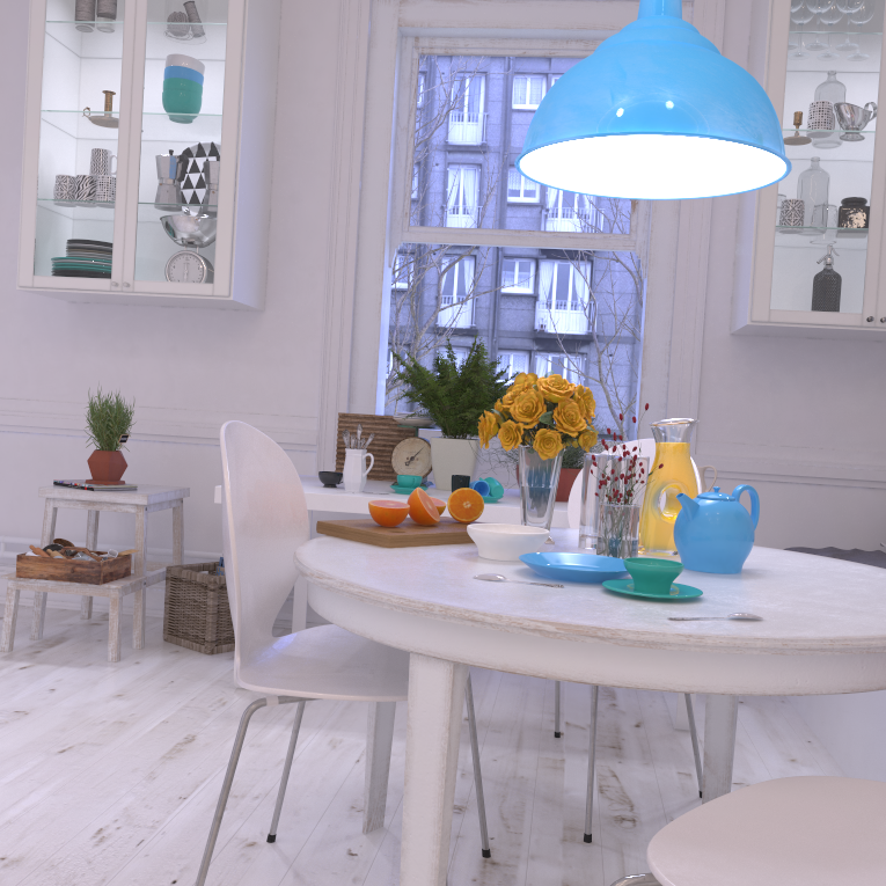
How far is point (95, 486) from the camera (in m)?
3.684
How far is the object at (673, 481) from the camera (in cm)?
199.7
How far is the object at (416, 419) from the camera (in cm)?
359.6
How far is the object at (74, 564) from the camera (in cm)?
345.2
